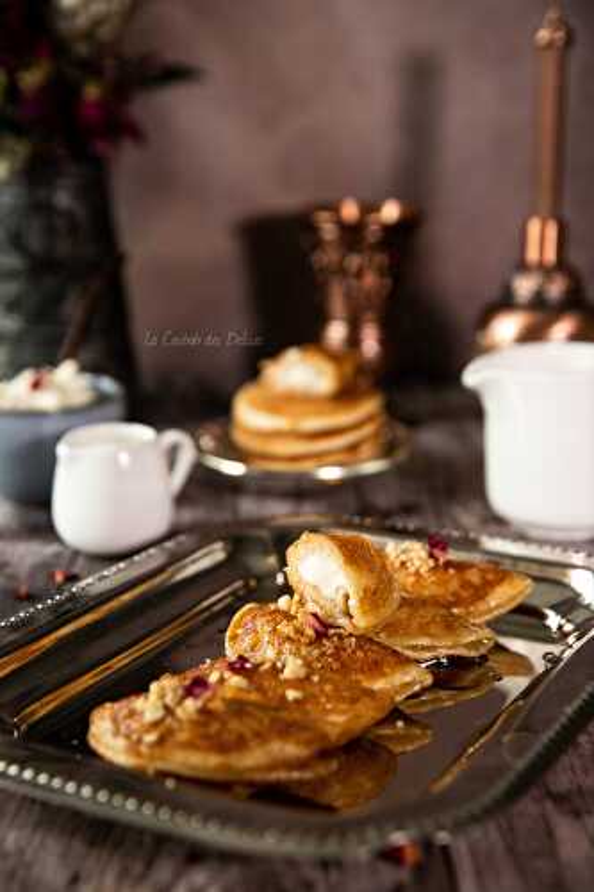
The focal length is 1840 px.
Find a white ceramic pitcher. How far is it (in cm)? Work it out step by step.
Location: (118, 486)
Endpoints: (57, 532), (188, 434)
Apparent size = sqrt((188 - 57)^2 + (532 - 434)^2) = 164 px
Actual size ≈ 8.1 cm
Distance from the camera = focal length * actual size / apparent size = 1840 * 8.1 / 164 = 90.9 cm
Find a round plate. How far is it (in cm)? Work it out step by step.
Location: (325, 473)
Endpoints: (198, 457), (404, 459)
Apparent size = sqrt((404 - 198)^2 + (459 - 457)^2) = 206 px
Actual size ≈ 11.4 cm
Distance from the camera = focal length * actual size / apparent size = 1840 * 11.4 / 206 = 101.8 cm
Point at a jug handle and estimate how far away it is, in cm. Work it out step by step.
Location: (177, 455)
Endpoints: (175, 429), (181, 489)
Apparent size = sqrt((181 - 175)^2 + (489 - 429)^2) = 60 px
Actual size ≈ 3.2 cm
Distance from the camera = focal length * actual size / apparent size = 1840 * 3.2 / 60 = 98.1 cm
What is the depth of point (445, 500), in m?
1.003
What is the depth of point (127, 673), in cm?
78.8
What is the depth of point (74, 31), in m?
1.051
